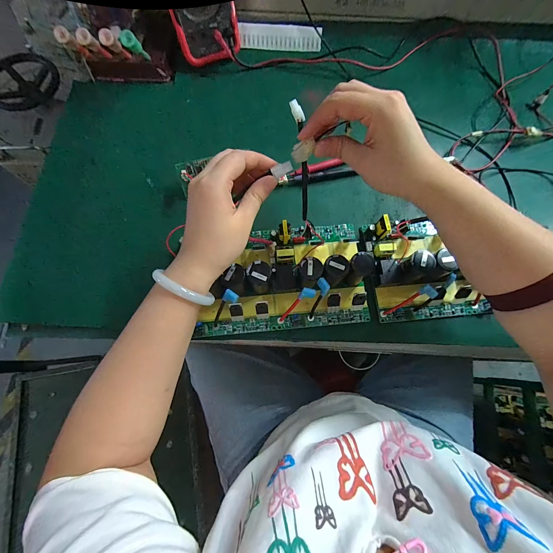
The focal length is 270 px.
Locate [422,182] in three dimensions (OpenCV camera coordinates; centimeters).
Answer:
(12.6, -8.1, 23.7)

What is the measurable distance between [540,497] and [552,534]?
22 millimetres

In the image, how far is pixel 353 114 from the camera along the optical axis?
9.07 inches

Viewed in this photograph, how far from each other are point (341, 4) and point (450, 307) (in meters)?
0.519

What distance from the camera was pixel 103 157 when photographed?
0.416 meters

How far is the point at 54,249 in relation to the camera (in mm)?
369

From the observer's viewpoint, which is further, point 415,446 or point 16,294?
point 16,294

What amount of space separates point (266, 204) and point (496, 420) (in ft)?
3.000

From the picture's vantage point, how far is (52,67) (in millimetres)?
634

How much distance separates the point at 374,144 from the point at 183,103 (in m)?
0.364

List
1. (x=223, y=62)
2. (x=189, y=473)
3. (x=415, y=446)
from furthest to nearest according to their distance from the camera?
(x=189, y=473) > (x=223, y=62) > (x=415, y=446)

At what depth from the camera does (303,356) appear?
58.0cm

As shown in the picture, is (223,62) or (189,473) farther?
(189,473)

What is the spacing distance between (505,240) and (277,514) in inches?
11.20

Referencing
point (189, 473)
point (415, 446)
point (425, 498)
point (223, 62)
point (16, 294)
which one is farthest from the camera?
point (189, 473)

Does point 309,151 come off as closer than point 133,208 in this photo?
Yes

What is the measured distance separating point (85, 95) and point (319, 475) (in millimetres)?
612

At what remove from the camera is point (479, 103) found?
45.6 centimetres

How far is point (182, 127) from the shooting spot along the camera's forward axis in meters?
0.446

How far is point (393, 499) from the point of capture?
23.0cm

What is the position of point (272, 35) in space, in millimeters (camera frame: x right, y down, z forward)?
(-8, -418, 476)

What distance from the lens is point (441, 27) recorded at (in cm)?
46.7

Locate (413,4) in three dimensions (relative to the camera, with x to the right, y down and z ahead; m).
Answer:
(0.224, -0.445, 0.449)
